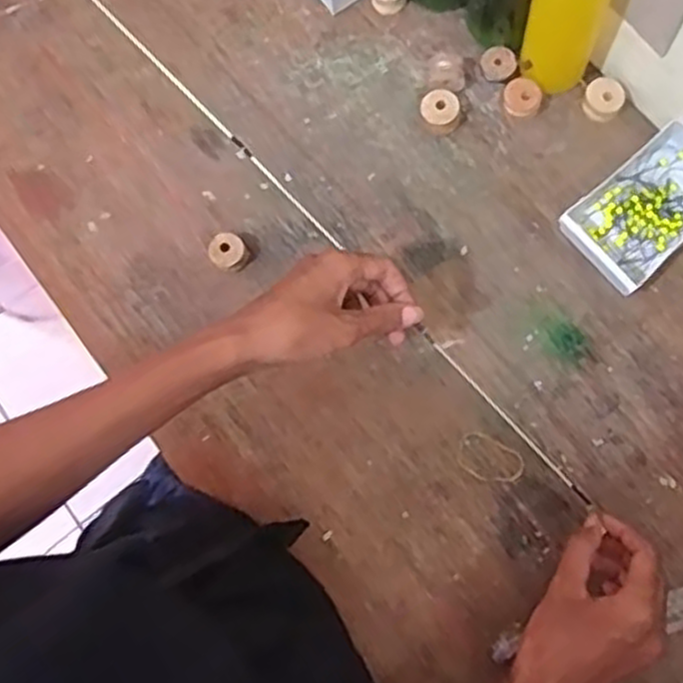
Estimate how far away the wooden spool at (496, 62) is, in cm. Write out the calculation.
Edges: (479, 64), (517, 64)
Actual size ≈ 3.5 cm
Size in pixels = 517 − 479 = 38 px
Focal length ≈ 790 px
Distance = focal length × actual size ÷ size in pixels = 790 × 3.5 ÷ 38 = 72.8 cm
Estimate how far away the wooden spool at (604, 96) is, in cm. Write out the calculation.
Edges: (604, 76), (604, 122)
Actual size ≈ 4.1 cm
Size in pixels = 122 − 76 = 46 px
Distance = focal length × actual size ÷ size in pixels = 790 × 4.1 ÷ 46 = 70.4 cm
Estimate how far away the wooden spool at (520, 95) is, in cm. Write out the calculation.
Edges: (522, 77), (522, 119)
Actual size ≈ 3.7 cm
Size in pixels = 119 − 77 = 42 px
Distance = focal length × actual size ÷ size in pixels = 790 × 3.7 ÷ 42 = 69.6 cm
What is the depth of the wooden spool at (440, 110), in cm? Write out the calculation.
Edges: (440, 88), (440, 133)
Actual size ≈ 4.0 cm
Size in pixels = 133 − 88 = 45 px
Distance = focal length × actual size ÷ size in pixels = 790 × 4.0 ÷ 45 = 70.2 cm
